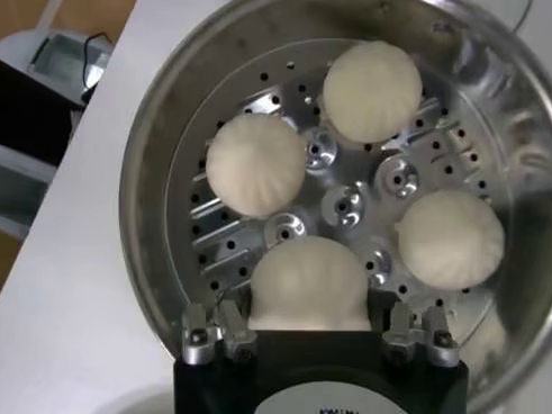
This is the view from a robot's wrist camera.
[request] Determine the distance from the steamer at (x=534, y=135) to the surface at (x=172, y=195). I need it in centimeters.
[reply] 26.9 cm.
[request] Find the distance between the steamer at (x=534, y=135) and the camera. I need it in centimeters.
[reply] 24.8 cm.
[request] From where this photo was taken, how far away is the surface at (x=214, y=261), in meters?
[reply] 0.293 m.
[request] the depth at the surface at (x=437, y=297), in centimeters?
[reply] 28.7 cm.
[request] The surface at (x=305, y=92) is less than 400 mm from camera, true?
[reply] Yes.
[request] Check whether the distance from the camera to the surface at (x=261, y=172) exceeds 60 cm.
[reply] No.
